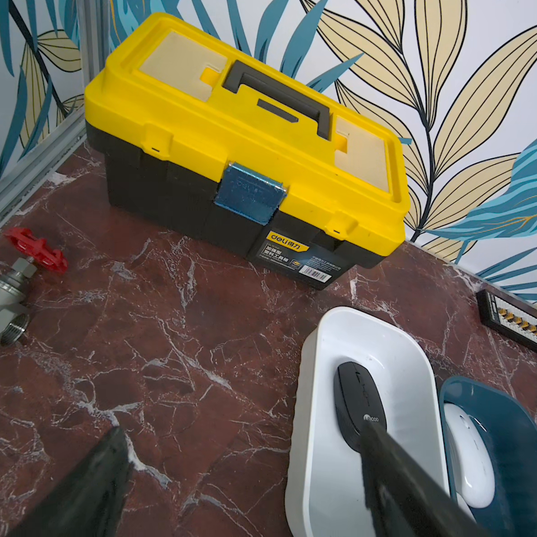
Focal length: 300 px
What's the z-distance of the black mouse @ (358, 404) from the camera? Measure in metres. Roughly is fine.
About 0.37 m
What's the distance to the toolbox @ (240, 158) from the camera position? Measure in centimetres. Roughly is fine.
About 30 cm
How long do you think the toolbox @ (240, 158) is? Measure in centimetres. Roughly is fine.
About 35 cm
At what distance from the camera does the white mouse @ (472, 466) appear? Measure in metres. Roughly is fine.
About 0.38 m
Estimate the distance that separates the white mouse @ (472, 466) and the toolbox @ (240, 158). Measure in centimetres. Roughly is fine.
About 45 cm
